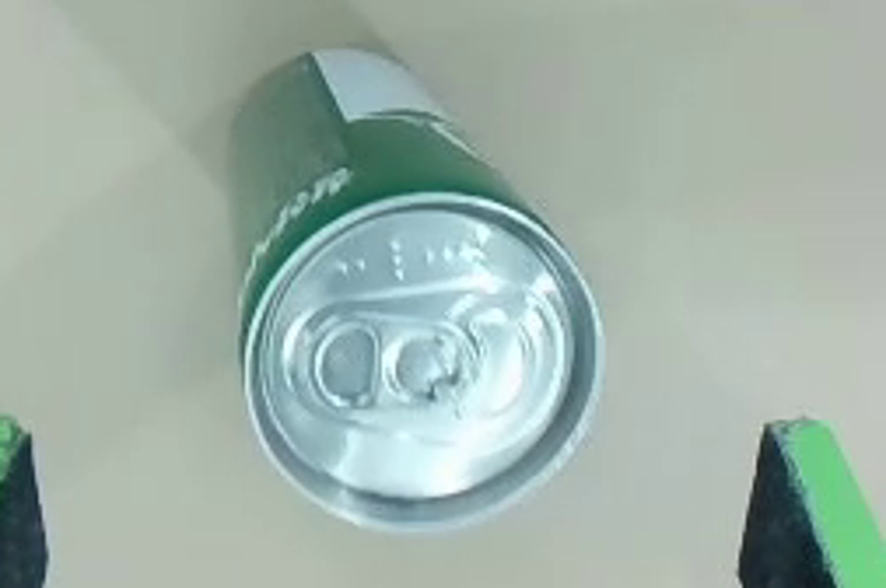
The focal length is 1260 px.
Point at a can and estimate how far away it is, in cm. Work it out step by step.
Pixel: (421, 341)
Edge pixels: (244, 296), (583, 278)
Size in the image = √((583 − 244)² + (296 − 278)²) = 339 px
True size ≈ 4.6 cm
Depth = focal length × true size ÷ size in the image = 1260 × 4.6 ÷ 339 = 17.1 cm
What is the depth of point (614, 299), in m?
0.322
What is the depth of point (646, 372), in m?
0.329
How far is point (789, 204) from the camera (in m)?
0.324
